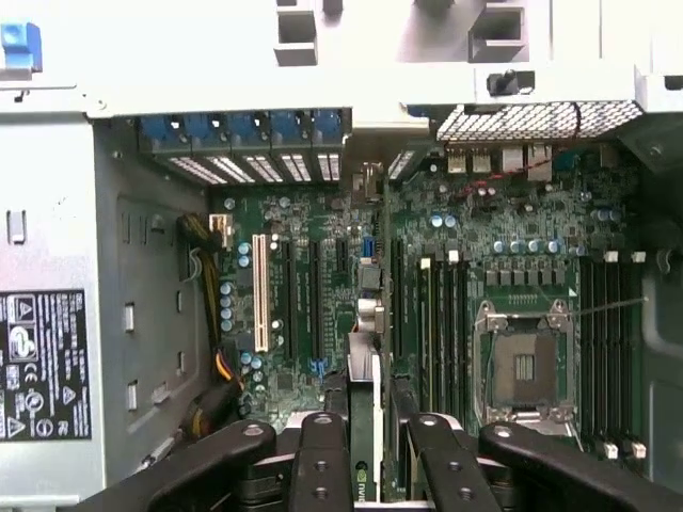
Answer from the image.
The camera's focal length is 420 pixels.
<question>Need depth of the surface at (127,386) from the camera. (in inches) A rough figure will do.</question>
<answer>approximately 8 inches</answer>
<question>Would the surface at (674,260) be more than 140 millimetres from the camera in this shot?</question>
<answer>yep</answer>
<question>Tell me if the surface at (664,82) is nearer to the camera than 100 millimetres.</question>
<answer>nope</answer>
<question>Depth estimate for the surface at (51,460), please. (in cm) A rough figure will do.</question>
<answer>approximately 18 centimetres</answer>
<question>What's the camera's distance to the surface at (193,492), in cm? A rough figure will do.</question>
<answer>approximately 8 centimetres</answer>
